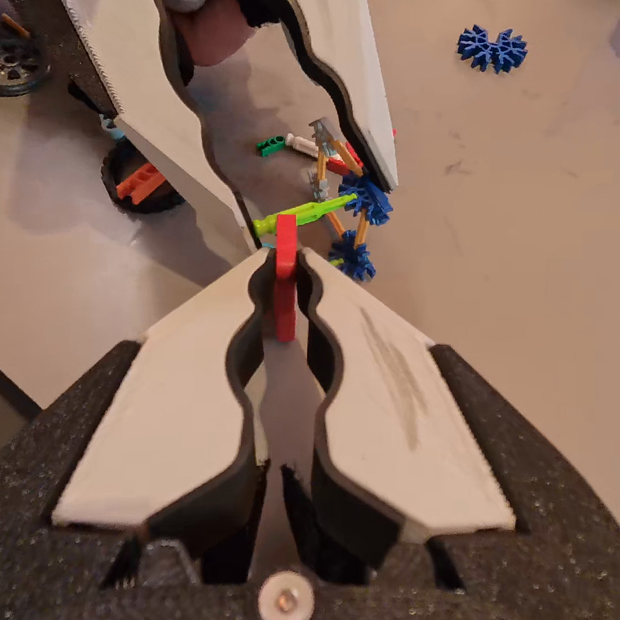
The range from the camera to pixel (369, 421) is 7.9 centimeters.
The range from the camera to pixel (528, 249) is 20.9 centimeters.
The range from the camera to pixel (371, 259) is 20.2 centimeters.
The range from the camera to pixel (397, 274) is 19.9 centimeters.
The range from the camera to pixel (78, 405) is 7.9 centimeters.
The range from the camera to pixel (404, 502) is 6.7 centimeters.
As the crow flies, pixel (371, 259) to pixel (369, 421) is 13.0 centimeters.
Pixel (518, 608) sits 5.6 centimeters from the camera.
